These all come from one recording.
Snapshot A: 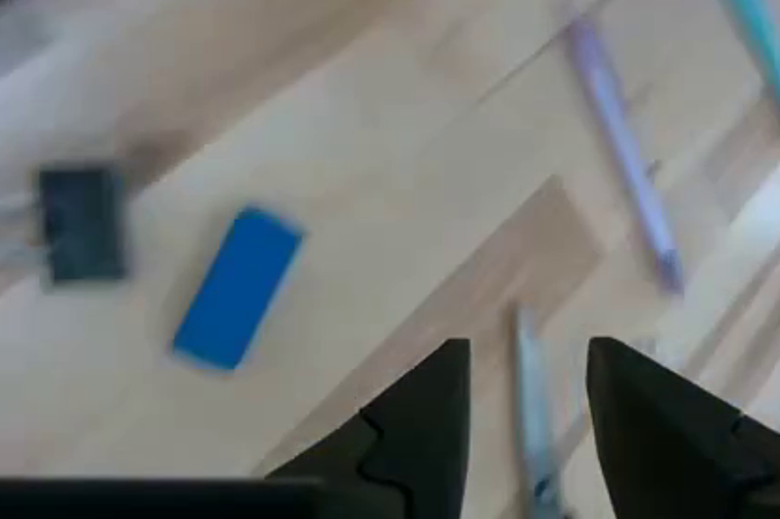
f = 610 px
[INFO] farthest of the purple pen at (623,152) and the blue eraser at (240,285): purple pen
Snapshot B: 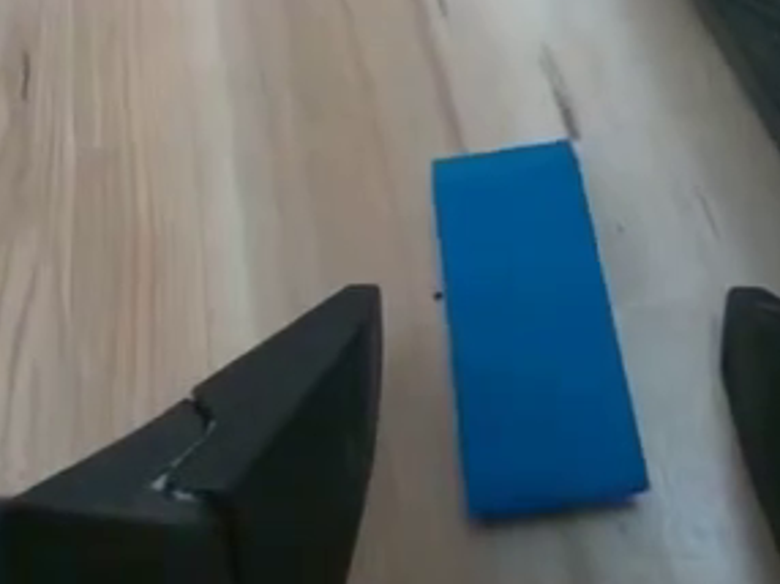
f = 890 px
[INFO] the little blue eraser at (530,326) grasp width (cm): 2
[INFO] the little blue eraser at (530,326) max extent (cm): 5
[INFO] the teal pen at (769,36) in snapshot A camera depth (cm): 33
